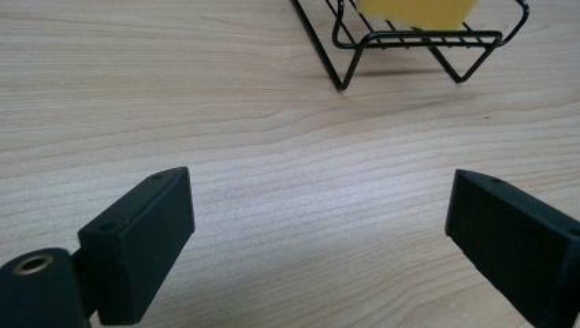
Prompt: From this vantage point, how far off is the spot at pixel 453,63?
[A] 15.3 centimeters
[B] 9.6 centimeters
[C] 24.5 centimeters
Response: C

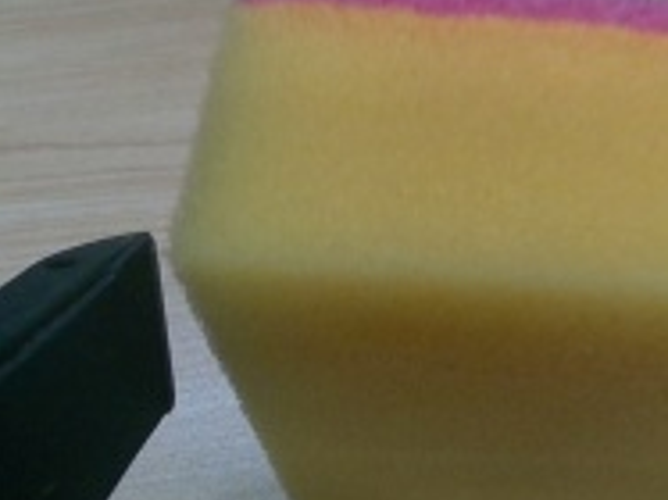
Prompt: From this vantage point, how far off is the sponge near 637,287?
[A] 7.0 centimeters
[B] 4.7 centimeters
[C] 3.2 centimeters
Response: B

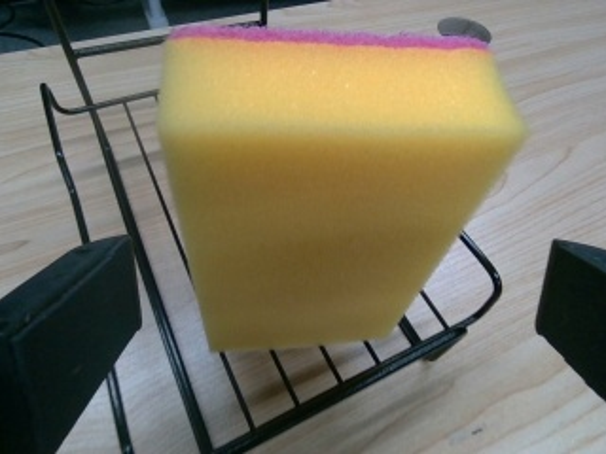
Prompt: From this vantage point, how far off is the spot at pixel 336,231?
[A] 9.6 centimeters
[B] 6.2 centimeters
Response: A

